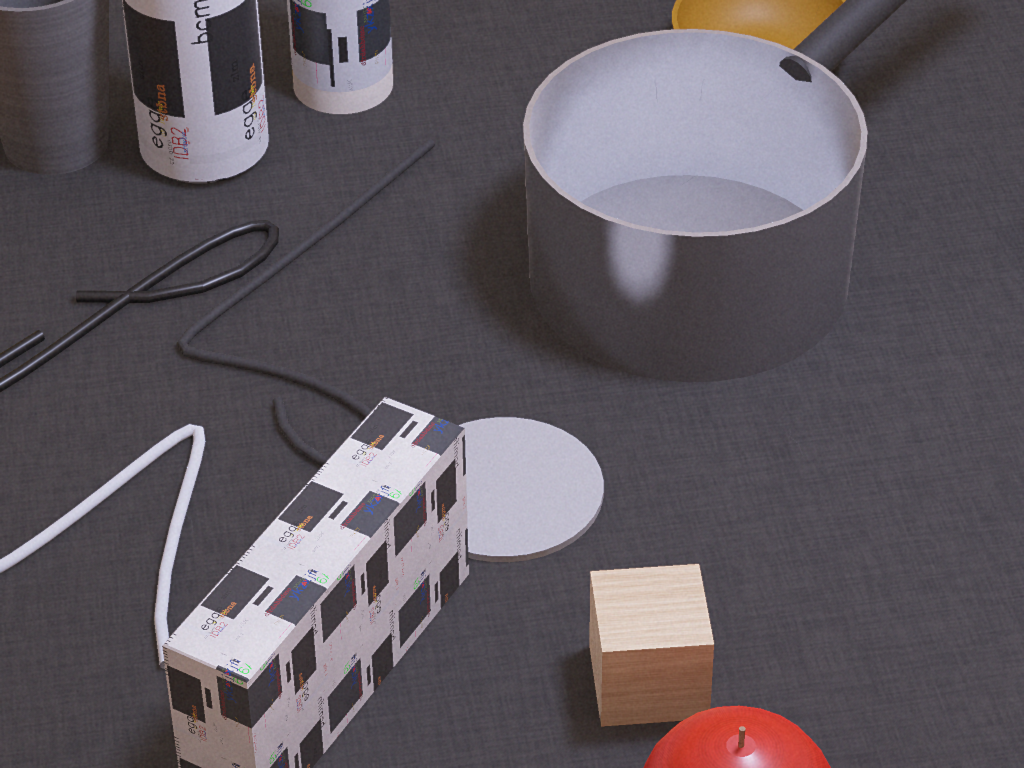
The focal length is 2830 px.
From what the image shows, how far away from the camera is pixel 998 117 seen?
1.563m

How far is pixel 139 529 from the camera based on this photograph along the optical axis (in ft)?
4.364

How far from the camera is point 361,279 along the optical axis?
1.464m

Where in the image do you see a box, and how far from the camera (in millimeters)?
[324, 599], 1173 millimeters

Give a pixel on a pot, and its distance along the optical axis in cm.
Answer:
(697, 170), 151.8 cm

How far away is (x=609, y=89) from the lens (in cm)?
147.1

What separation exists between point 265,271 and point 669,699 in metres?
0.361

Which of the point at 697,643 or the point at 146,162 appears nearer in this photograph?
the point at 697,643

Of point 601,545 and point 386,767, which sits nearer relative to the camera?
point 386,767

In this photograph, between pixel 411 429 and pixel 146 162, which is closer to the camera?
pixel 411 429

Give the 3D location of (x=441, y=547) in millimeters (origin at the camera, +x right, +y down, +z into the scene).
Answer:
(-32, 73, 1266)

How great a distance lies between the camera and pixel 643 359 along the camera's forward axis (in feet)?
4.588

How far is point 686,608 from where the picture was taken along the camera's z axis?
1.223 meters

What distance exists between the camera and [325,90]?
1561 millimetres

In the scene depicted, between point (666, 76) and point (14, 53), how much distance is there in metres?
0.339

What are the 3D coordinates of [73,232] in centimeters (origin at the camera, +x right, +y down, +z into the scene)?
(-23.2, -8.0, 149.5)

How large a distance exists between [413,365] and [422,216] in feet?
0.390

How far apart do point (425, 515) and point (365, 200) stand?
0.314m

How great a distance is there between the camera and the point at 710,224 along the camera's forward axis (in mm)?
1489
